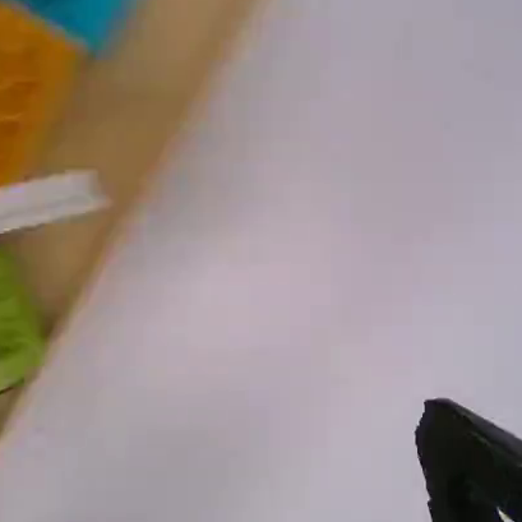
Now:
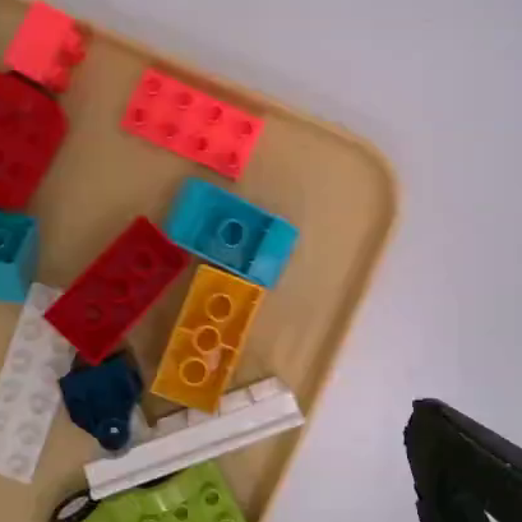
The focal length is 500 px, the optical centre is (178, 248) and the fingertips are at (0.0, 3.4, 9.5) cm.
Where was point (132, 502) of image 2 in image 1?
out of view
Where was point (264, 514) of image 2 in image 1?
[64, 316]
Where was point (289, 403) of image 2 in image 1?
[81, 184]
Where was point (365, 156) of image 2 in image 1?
out of view
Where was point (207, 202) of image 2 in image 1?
out of view
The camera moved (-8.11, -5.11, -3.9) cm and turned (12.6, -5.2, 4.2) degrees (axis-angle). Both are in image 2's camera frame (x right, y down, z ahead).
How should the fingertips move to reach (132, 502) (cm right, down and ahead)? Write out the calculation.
Match in image 1: out of view, so can't triangulate
Estimated depth: about 23.5 cm
Right of the camera = (x - centre x) * depth / focal length = (132 - 178) * 23.5 / 500 = -2.2 cm
Down from the camera = (y - centre y) * depth / focal length = (502 - 248) * 23.5 / 500 = 11.9 cm
From the fingertips = (right, down, depth) - fingertips = (-2.2, 11.9, 23.5) - (0.0, 3.4, 9.5) = (-2.2, 8.5, 14.0) cm
Between the fingers? no
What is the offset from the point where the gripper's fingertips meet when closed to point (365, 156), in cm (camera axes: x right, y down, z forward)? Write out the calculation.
Match in image 1: out of view, so can't triangulate
Estimated depth: about 25.1 cm
Right of the camera = (x - centre x) * depth / focal length = (365 - 178) * 25.1 / 500 = 9.4 cm
Down from the camera = (y - centre y) * depth / focal length = (156 - 248) * 25.1 / 500 = -4.6 cm
From the fingertips = (right, down, depth) - fingertips = (9.4, -4.6, 25.1) - (0.0, 3.4, 9.5) = (9.4, -8.0, 15.6) cm
Between the fingers? no
